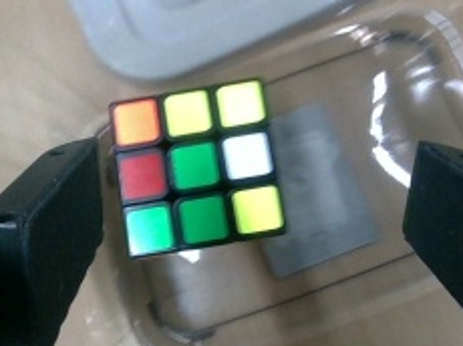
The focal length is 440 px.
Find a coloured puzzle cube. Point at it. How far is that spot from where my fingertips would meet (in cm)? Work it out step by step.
Where the fingertips would meet: at (245, 172), depth ≈ 11.2 cm
Coloured puzzle cube: at (200, 198), depth ≈ 15.5 cm
Forward = object depth - fingertip depth = 15.5 - 11.2 = 4.3 cm
Right of the fingertips ≈ -1.2 cm
Down from the fingertips ≈ 1.2 cm
Distance = √(forward² + right² + down²) = √(4.3² + (-1.2)² + 1.2²) = 4.6 cm
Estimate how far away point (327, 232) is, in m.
0.20
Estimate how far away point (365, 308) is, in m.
0.20
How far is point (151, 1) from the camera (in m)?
0.23
